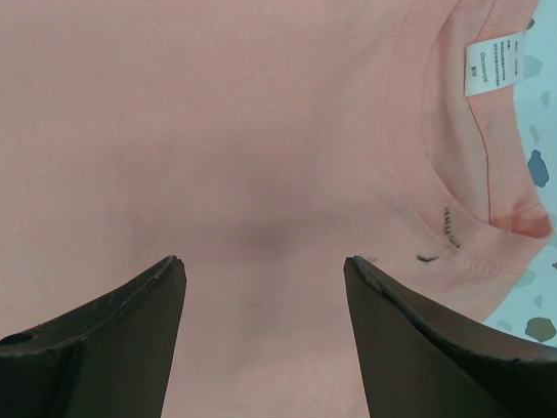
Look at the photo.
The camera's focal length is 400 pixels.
Q: Please verify whether the lens is less than 100 mm from the collar. True or false?
A: false
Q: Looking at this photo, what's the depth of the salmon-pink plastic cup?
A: not in view
Q: what depth is the white label at
A: 214 mm
